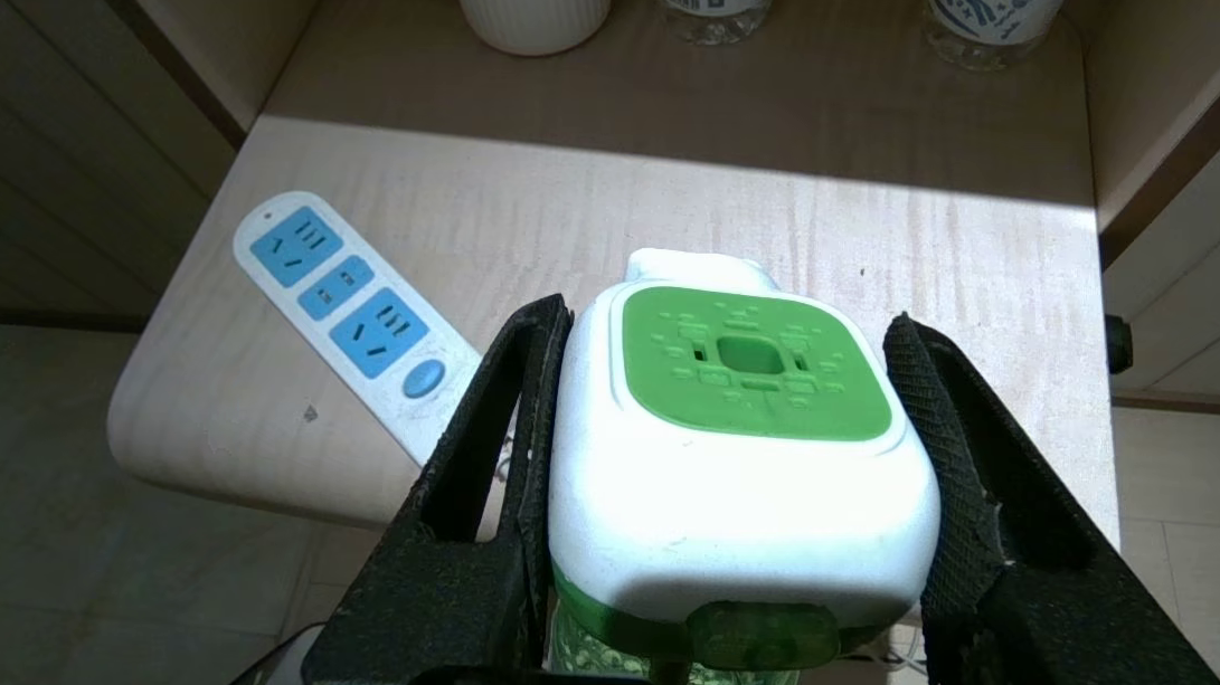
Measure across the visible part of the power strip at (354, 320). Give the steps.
Real size: about 5.5 cm
Endpoints: (318, 353), (402, 278)
Apparent size = sqrt((402 - 318)^2 + (353 - 278)^2) = 113 px
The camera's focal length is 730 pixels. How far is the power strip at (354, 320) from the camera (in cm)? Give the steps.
Depth = focal length * real size / apparent size = 730 * 5.5 / 113 = 35.5 cm
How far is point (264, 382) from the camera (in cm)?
35.3
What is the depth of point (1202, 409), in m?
1.127
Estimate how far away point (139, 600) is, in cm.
112.3
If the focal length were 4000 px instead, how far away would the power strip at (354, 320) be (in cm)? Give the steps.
Depth = focal length * real size / apparent size = 4000 * 5.5 / 113 = 194.7 cm
